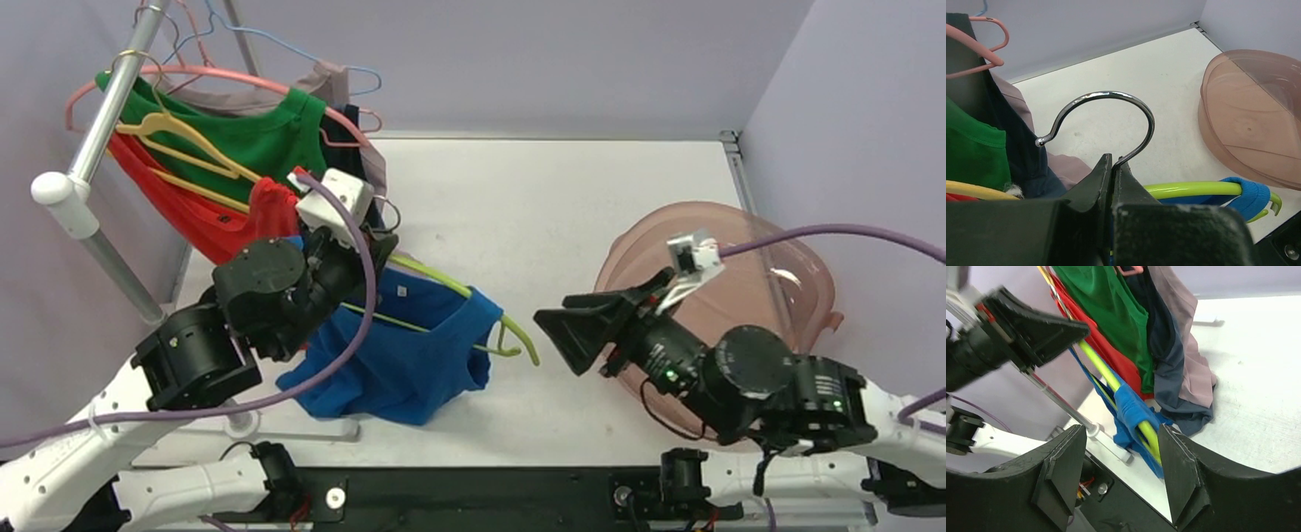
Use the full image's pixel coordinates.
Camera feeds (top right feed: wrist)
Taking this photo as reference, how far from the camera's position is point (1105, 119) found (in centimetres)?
63.1

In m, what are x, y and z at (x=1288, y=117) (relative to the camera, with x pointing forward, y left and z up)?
(0.663, -0.511, 0.056)

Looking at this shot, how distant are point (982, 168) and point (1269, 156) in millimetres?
670

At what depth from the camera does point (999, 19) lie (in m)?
0.57

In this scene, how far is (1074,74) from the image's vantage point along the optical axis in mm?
718

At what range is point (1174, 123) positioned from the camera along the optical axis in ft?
2.09

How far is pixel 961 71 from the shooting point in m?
0.23

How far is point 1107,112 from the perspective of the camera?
2.119 feet

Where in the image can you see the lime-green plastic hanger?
[1184, 189]

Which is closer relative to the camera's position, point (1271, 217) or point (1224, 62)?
point (1271, 217)

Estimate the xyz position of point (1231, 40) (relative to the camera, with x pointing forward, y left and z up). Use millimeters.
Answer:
(830, -422, 367)

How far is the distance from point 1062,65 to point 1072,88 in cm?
11.4

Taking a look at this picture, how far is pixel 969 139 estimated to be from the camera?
0.886ft

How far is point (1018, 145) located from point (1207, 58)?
0.71m

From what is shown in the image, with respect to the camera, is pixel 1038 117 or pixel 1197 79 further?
pixel 1197 79

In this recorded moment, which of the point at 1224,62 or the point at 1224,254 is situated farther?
the point at 1224,62

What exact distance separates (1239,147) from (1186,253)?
0.66m

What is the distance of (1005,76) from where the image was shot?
2.271ft
